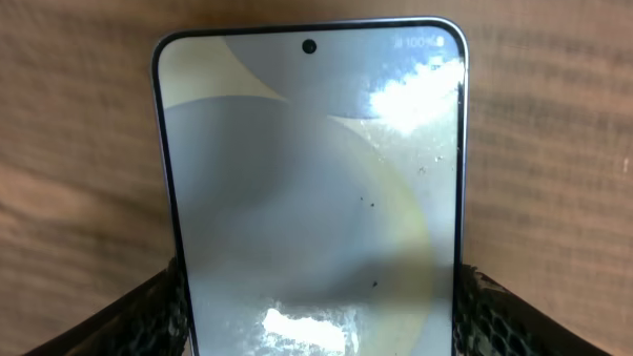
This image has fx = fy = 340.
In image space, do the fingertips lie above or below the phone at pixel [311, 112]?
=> Below.
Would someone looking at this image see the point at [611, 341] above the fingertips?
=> No.
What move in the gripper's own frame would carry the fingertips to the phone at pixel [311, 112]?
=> Left 0.003 m, then up 0.047 m, then forward 0.011 m.
